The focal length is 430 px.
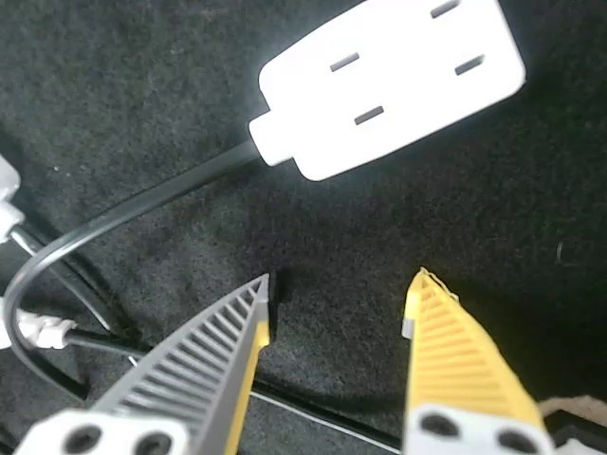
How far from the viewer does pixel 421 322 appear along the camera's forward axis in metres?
0.104

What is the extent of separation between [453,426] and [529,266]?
0.059 m

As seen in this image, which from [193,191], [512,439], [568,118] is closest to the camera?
[512,439]

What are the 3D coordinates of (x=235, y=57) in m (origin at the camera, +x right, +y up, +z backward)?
(-0.015, 0.043, -0.113)

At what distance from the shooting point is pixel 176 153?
0.404 feet

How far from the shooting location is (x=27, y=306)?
0.481 feet

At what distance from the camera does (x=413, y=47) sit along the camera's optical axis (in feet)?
0.291

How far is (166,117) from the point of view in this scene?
0.396ft

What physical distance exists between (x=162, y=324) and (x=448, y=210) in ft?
0.307

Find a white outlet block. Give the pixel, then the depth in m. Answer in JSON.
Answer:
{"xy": [389, 85], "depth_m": 0.091}

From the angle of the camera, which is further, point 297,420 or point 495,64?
point 297,420

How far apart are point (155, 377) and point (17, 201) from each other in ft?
0.282

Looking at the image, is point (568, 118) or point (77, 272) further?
point (77, 272)

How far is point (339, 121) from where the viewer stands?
0.309ft

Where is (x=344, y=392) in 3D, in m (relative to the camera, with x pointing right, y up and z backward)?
(0.016, -0.053, -0.134)

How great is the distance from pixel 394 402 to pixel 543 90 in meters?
0.095

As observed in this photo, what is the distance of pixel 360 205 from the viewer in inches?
4.64

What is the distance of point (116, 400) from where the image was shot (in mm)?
80
